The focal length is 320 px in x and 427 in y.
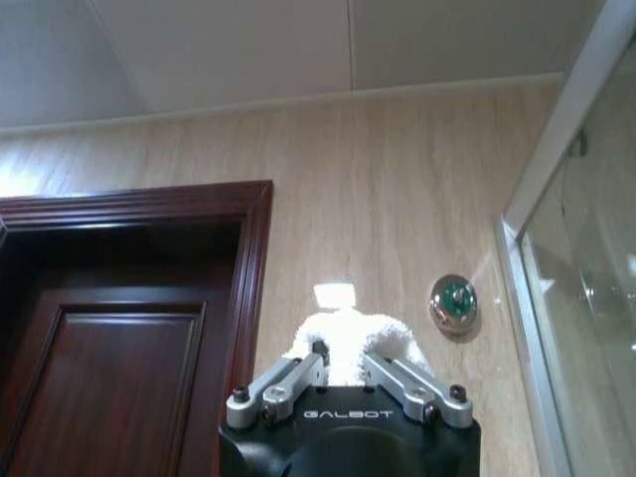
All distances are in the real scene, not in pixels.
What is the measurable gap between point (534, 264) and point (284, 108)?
68.5cm

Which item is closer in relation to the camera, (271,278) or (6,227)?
(271,278)

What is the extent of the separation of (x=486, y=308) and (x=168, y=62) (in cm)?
89.8

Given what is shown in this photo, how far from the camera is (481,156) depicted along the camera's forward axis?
784 millimetres

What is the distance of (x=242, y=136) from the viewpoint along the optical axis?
2.984 feet

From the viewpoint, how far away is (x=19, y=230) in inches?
33.90

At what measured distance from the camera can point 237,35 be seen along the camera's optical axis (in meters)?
0.801

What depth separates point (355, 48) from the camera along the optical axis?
81.8 centimetres

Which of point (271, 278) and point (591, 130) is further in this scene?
point (271, 278)

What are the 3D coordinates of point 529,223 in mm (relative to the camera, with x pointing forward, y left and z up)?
(609, -398, 31)

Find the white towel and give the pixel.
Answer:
(347, 348)

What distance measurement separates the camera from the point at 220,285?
849 millimetres

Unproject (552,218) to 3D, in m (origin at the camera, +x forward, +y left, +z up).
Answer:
(0.578, -0.420, 0.036)

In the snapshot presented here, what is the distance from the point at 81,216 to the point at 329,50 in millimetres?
730

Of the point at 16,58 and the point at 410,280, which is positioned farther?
the point at 16,58

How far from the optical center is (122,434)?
751mm

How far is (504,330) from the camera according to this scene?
2.043 ft

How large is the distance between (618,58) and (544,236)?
26.6 centimetres
